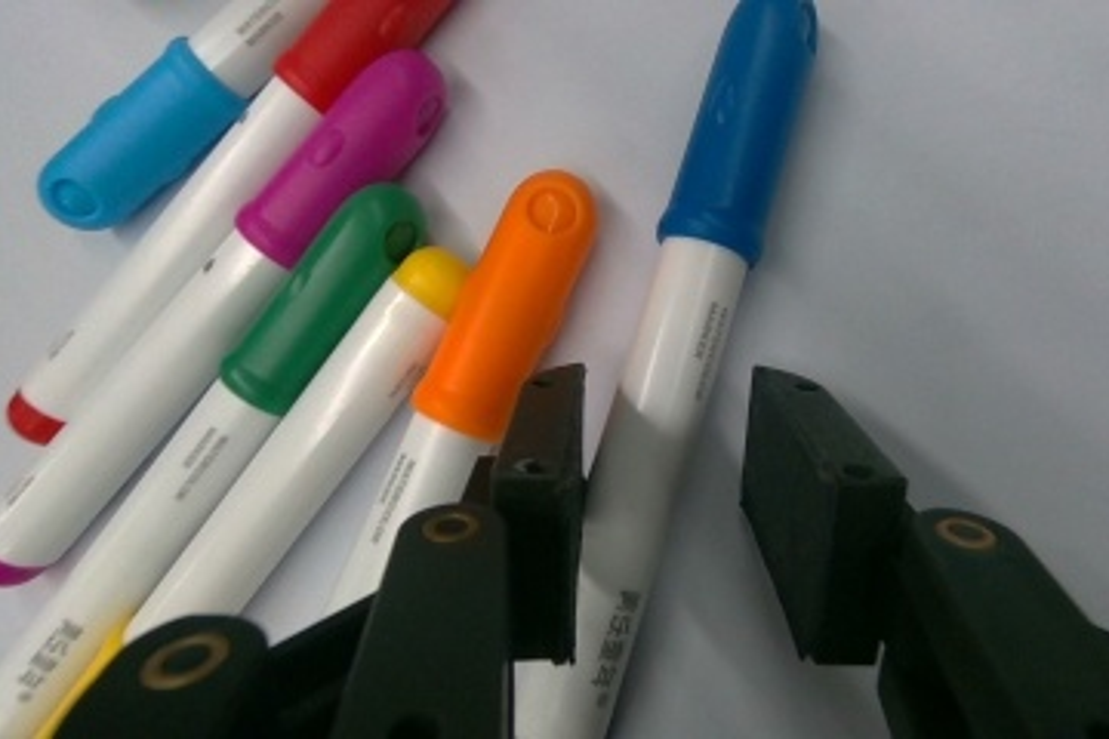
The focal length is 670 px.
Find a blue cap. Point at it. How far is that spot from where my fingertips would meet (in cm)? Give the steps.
Where the fingertips would meet: at (652, 408), depth ~ 11.2 cm
Blue cap: at (734, 158), depth ~ 10.8 cm
Forward = object depth - fingertip depth = 10.8 - 11.2 = -0.4 cm
Right of the fingertips ~ 1.3 cm
Down from the fingertips ~ -4.1 cm
Total distance = sqrt(forward**2 + right**2 + down**2) = sqrt((-0.4)**2 + 1.3**2 + (-4.1)**2) = 4.3 cm
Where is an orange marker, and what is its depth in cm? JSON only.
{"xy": [506, 318], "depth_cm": 11.3}
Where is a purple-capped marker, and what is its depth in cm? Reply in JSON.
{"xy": [377, 130], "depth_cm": 12.4}
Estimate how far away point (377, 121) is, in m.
0.124
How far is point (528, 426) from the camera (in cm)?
8.0
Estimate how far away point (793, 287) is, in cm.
11.4
